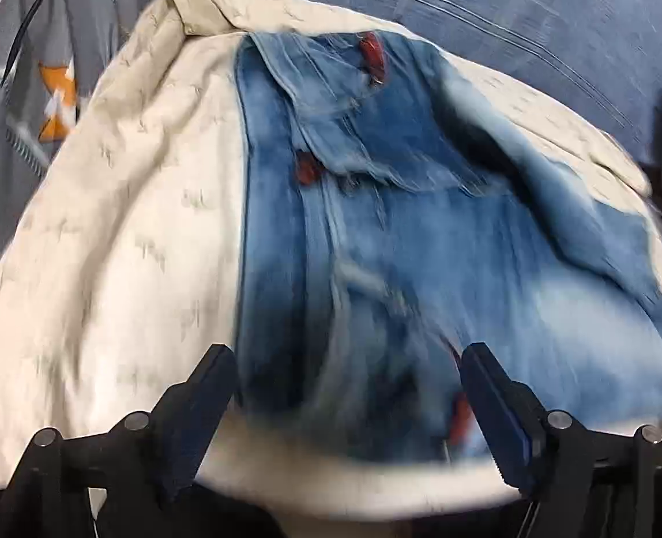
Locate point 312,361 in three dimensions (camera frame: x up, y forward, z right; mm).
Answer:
(-51, 191, -10)

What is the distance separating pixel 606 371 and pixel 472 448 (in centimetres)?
17.2

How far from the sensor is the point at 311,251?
8.45 inches

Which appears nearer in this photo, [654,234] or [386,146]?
[386,146]

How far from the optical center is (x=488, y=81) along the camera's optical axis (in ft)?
1.30

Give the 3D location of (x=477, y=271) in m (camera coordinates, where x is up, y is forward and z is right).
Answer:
(-0.002, 0.244, 0.106)

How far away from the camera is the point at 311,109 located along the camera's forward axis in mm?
262

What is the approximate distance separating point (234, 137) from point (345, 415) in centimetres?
21.0

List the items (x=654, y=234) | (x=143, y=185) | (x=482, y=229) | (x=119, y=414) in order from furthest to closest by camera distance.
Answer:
(x=654, y=234)
(x=482, y=229)
(x=143, y=185)
(x=119, y=414)

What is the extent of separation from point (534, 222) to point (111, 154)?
0.34 metres

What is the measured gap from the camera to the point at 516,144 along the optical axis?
24.6cm

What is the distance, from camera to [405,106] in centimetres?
29.1

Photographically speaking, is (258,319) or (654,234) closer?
(258,319)

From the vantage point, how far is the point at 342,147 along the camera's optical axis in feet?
0.84

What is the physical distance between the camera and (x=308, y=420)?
182 mm

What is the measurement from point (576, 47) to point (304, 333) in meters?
0.60

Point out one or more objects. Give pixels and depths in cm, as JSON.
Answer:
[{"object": "cream quilt", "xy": [134, 232], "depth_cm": 19.7}]

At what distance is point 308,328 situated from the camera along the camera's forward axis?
19.8 cm
